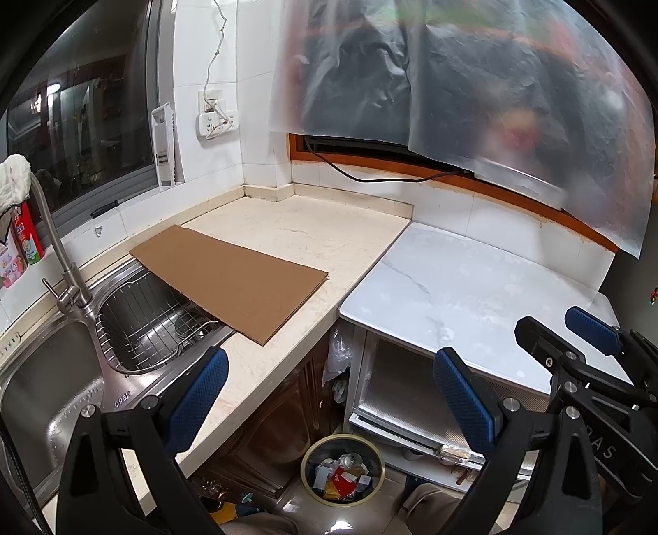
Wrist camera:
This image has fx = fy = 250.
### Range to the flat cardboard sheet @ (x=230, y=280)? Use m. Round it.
Approx. 0.40 metres

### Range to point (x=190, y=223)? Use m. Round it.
Approx. 0.64 metres

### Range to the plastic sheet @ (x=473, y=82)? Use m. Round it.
Approx. 0.32 metres

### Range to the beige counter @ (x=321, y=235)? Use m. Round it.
Approx. 0.55 metres

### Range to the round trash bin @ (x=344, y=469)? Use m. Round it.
Approx. 0.65 metres

